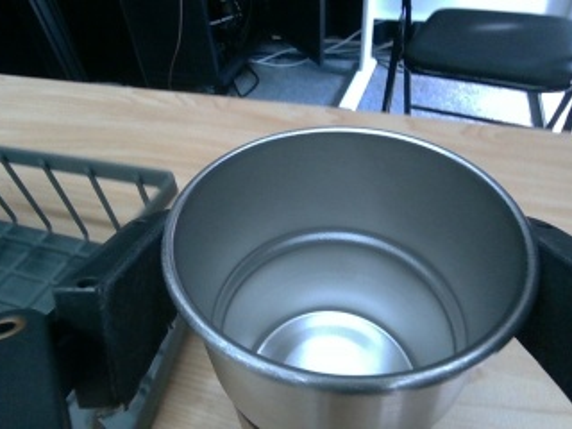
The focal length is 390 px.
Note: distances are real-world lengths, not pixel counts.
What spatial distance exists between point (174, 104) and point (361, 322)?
0.37m

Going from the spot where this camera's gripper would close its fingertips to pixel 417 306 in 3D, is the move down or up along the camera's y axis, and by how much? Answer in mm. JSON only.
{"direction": "down", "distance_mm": 21}

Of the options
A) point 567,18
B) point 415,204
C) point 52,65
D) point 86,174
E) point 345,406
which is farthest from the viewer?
point 52,65

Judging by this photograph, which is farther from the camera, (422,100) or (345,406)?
(422,100)

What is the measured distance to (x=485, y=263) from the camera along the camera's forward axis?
0.306 ft

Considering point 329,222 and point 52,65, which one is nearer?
point 329,222

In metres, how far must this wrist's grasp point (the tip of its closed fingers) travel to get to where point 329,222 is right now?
0.02

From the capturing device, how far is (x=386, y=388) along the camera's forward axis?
5.7cm

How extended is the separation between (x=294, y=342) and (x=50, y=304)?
0.14 m

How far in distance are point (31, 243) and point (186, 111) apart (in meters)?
0.23

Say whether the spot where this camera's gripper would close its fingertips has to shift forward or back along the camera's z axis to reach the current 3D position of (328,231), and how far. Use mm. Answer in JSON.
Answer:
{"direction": "forward", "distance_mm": 18}

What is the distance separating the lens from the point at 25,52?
144.9 centimetres

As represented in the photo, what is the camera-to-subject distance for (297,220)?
126mm

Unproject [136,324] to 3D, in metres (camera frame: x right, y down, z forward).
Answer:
(-0.028, 0.020, 0.072)

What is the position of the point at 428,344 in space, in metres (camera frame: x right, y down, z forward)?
(0.043, 0.039, 0.117)

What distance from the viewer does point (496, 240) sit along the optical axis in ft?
0.29

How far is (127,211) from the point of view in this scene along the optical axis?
304 millimetres

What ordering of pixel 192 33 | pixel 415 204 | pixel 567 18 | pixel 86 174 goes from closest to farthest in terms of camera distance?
pixel 415 204 < pixel 86 174 < pixel 567 18 < pixel 192 33

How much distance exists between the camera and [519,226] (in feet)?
0.26

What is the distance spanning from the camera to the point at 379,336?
0.13m

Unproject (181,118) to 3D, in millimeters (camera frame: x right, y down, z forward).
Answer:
(-109, -100, 406)

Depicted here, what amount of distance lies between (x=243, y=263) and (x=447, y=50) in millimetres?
937

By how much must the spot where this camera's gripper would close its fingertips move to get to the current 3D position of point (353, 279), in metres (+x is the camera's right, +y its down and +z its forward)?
(0.012, 0.014, 0.022)

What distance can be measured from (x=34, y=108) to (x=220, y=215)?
45.3 centimetres

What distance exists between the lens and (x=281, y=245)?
128 mm

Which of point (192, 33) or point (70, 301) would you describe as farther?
point (192, 33)

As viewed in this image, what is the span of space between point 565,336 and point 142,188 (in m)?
0.16
